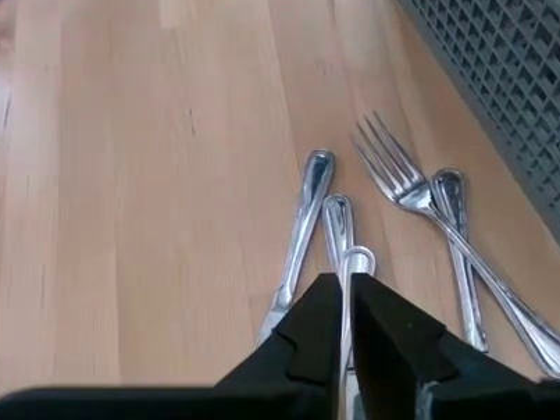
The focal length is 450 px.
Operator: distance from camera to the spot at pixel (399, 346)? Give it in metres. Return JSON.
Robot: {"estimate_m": 0.069}
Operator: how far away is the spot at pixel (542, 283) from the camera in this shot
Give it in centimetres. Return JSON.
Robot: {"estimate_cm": 25.5}
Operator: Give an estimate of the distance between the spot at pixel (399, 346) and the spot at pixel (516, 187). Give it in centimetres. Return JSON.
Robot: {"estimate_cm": 24.9}
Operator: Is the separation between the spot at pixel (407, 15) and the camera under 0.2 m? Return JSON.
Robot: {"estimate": false}
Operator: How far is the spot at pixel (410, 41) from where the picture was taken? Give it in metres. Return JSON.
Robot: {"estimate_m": 0.333}
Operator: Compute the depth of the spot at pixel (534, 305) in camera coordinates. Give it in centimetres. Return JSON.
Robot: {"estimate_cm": 25.2}
